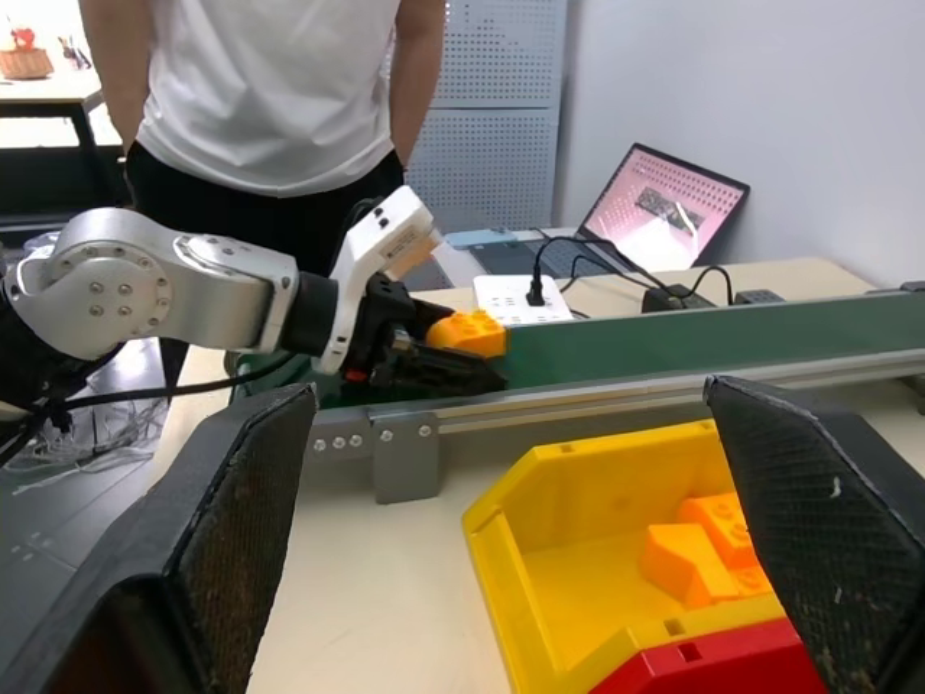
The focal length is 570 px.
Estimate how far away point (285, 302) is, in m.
0.306
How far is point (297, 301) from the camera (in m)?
0.312
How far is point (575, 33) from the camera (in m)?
1.397
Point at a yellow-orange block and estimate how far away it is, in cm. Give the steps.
Pixel: (473, 333)
Opposite edges: (435, 324), (506, 339)
Size in pixels = sqrt((506 - 435)**2 + (339 - 324)**2) = 73 px
Real size ~ 4.7 cm
Distance from the camera = focal length * real size / size in pixels = 570 * 4.7 / 73 = 36.7 cm
